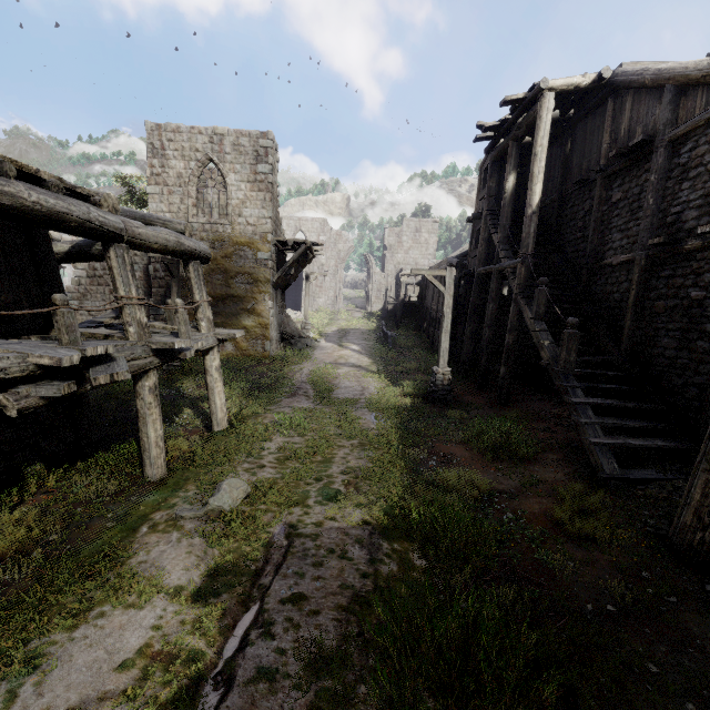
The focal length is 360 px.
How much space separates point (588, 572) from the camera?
195 inches

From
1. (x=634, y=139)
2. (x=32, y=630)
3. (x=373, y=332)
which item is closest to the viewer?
(x=32, y=630)

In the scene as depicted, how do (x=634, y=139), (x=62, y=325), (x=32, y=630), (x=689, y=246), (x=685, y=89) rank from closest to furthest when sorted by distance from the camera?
(x=32, y=630) → (x=62, y=325) → (x=689, y=246) → (x=685, y=89) → (x=634, y=139)

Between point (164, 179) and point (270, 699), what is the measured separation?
20.4 metres

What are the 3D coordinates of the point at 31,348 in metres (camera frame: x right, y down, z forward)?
(-4.47, -0.08, 4.90)

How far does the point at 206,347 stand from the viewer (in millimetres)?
8773

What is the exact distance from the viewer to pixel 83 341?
649 centimetres

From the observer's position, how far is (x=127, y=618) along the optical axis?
3.80 metres

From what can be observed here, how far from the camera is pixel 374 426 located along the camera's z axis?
9.96 meters

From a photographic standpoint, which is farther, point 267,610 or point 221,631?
point 267,610

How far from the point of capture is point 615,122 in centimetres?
1114

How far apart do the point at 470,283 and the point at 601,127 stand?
27.1ft

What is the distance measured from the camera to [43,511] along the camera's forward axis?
231 inches

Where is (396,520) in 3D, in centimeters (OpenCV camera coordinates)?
(66, 265, 567)

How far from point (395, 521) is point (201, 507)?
10.4 ft

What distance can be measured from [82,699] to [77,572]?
1879mm

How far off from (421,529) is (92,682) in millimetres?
4085

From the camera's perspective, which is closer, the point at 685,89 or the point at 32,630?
the point at 32,630

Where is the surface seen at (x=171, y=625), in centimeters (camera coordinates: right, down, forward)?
(-195, 286, 376)

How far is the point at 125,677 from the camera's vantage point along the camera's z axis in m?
3.23

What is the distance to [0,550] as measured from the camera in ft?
16.0

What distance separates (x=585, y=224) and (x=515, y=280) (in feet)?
10.1

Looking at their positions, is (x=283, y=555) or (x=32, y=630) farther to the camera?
(x=283, y=555)
